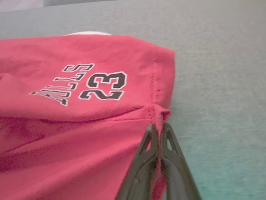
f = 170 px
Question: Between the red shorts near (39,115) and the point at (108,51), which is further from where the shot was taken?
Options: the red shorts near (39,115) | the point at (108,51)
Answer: the point at (108,51)

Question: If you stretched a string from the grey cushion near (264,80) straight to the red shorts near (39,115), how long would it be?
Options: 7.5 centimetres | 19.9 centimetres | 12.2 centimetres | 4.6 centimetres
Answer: 19.9 centimetres

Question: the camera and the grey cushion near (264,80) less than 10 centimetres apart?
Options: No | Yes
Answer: No

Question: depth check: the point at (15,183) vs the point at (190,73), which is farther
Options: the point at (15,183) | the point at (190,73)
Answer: the point at (190,73)

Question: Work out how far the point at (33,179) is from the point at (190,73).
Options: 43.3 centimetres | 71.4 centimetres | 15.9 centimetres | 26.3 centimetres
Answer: 15.9 centimetres

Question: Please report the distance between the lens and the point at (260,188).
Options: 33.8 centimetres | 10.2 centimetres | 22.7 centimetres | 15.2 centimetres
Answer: 10.2 centimetres

